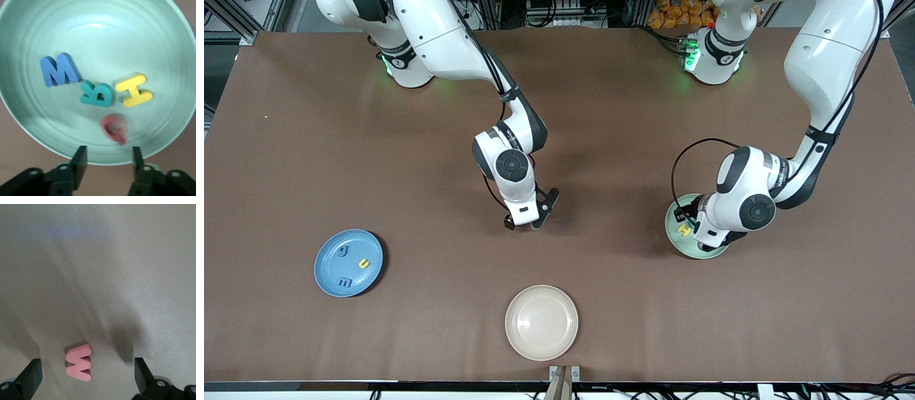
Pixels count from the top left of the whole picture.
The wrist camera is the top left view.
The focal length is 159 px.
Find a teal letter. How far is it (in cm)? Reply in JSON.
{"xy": [97, 93], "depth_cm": 17.0}
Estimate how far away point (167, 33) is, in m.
0.139
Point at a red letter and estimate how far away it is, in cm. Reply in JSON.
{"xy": [115, 129], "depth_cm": 19.9}
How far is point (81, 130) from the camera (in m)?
0.204
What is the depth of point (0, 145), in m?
0.241
